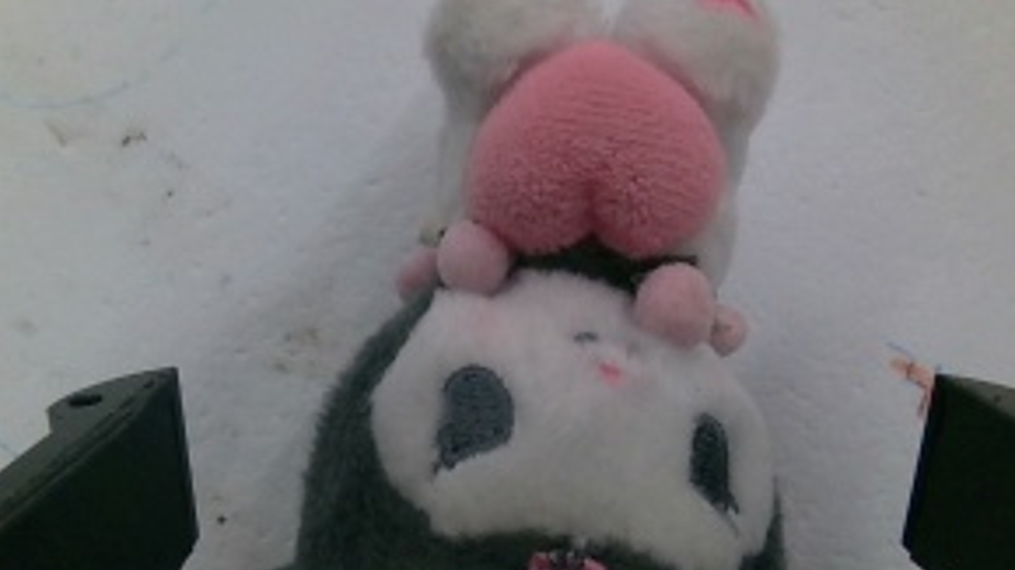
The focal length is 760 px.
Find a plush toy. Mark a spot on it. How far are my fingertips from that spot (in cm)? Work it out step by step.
Where the fingertips would meet: at (537, 410), depth ≈ 11.4 cm
Plush toy: at (603, 117), depth ≈ 8.6 cm
Ahead = object depth - fingertip depth = 8.6 - 11.4 = -2.8 cm
Right of the fingertips ≈ 0.5 cm
Down from the fingertips ≈ -3.5 cm
Distance = sqrt(ahead^2 + right^2 + down^2) = sqrt((-2.8)^2 + 0.5^2 + (-3.5)^2) = 4.5 cm
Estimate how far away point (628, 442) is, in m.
0.081
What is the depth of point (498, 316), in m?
0.087
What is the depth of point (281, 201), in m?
0.144
